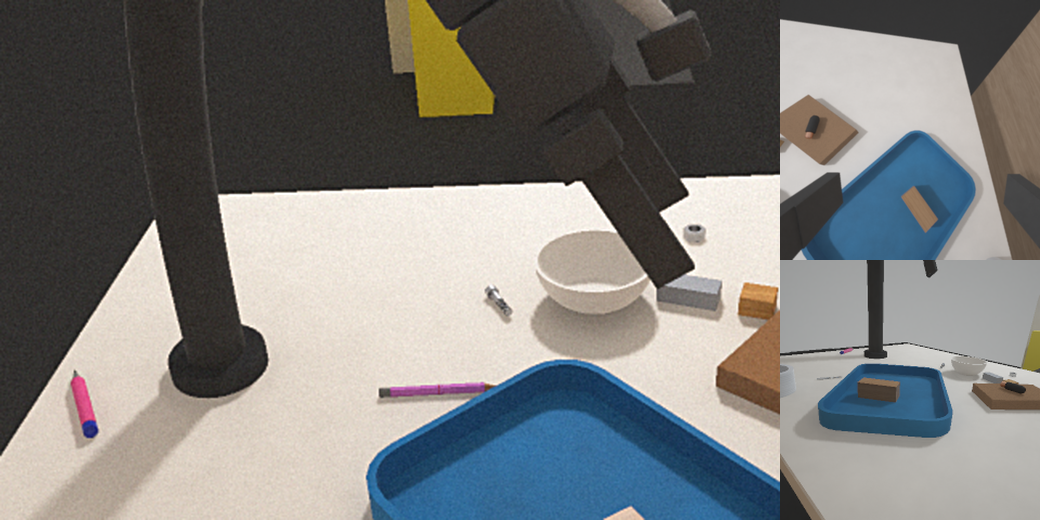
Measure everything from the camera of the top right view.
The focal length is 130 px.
Give me the in-plane correction for aiming the gripper at the plug.
(a) left 251 mm; up 7 mm (b) right 251 mm; up 7 mm
(a)
does the gripper need to shift right to line up with the block @ 919,208
(a) No (b) Yes
(a)
Which way to the box @ 825,134 from the tool tip, left or right?
(a) right (b) left
(b)
Does the TCP fall short of the box @ 825,134 after 110 mm along its heading?
(a) Yes (b) No
(a)
Depth to the plug, please.
(a) 290 mm (b) 638 mm
(a)
how much up/down does the arm need to go, in the gripper's frame, to face the block @ 919,208 straight on
(a) up 157 mm (b) down 157 mm
(b)
